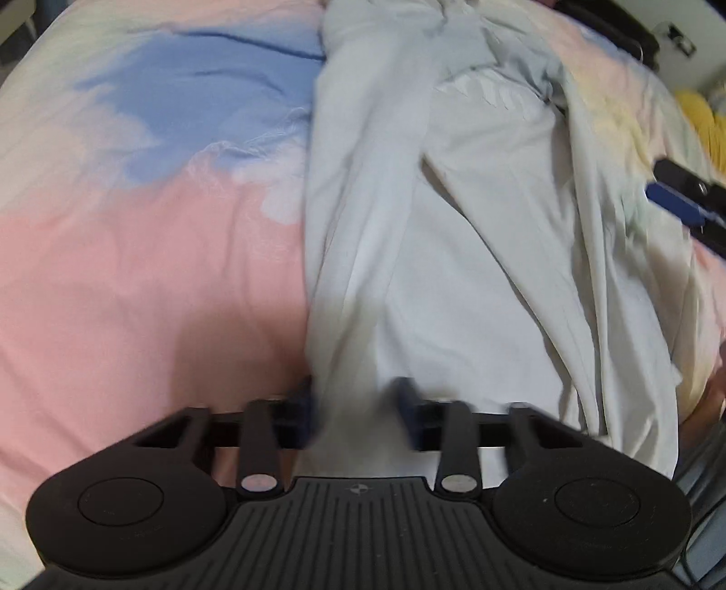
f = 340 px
<question>Estimate the distance between the camera and the spot at 364,346. In centimetres, please. Round it. Digits only.</question>
<answer>15</answer>
<question>How far is the spot at 530,226 from me, looking through this camera (centimetres)? Round it. Digits only.</question>
<answer>21</answer>
<question>Which of the spot at 321,259 and the spot at 629,232 is the camera farther from?</question>
<answer>spot at 629,232</answer>
<question>What distance is there between the spot at 629,232 and the spot at 578,328 (centimetres)? Round it. Digits only.</question>
<answer>16</answer>
<question>How far off is the spot at 446,226 from the spot at 539,286 (centimetres)? Round it. Digits only.</question>
<answer>7</answer>
<question>Can you tell how far the spot at 446,226 is from the camera (centimetres)? Round it. Digits only.</question>
<answer>19</answer>
